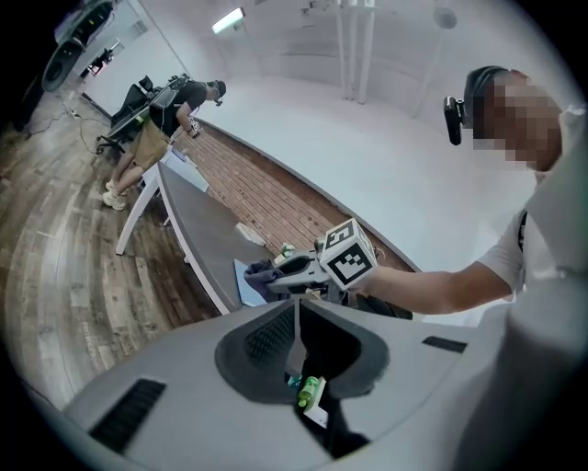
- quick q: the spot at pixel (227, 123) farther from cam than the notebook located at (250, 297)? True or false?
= true
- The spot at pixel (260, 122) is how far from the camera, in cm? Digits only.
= 147.3
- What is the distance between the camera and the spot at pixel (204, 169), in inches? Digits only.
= 64.4
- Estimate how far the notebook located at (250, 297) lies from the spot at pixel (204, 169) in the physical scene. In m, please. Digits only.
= 2.011
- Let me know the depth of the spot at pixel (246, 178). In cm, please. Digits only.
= 143.4
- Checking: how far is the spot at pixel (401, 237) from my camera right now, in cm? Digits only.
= 87.0
